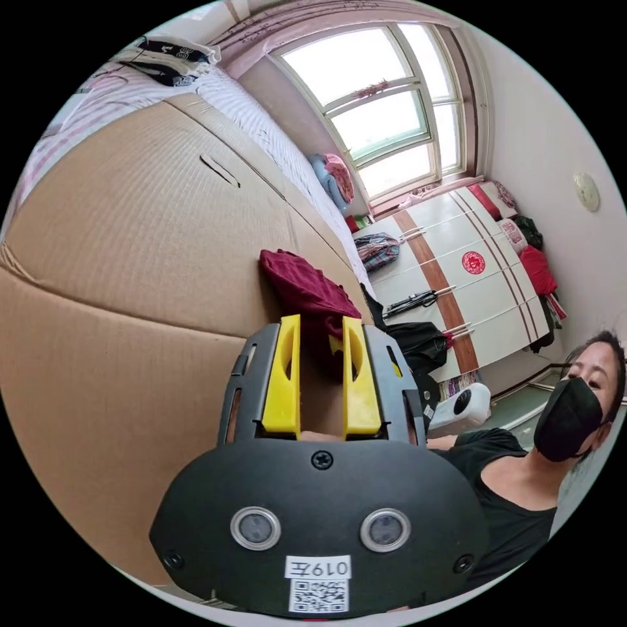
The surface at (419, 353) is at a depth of 3.35 m.
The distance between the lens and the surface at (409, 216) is 4.20 m.
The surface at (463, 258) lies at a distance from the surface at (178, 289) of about 4.95 m.
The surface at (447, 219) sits 3.64 m from the camera.
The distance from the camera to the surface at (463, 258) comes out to 3.35 m.
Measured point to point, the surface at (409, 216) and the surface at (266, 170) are 4.80 m apart.
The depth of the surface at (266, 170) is 0.81 m.
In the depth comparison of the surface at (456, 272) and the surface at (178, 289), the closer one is the surface at (178, 289).
